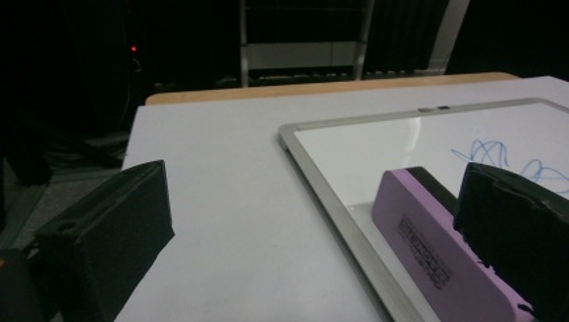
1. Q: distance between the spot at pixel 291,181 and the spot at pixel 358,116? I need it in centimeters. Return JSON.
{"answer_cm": 17.8}
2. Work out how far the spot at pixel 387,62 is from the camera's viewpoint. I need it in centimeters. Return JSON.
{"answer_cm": 247.9}
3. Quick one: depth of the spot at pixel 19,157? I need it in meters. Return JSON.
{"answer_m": 1.127}
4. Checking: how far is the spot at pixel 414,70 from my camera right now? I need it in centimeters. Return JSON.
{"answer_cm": 259.3}
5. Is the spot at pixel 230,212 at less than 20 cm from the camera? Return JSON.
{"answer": false}
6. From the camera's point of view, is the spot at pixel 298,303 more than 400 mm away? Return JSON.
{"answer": false}
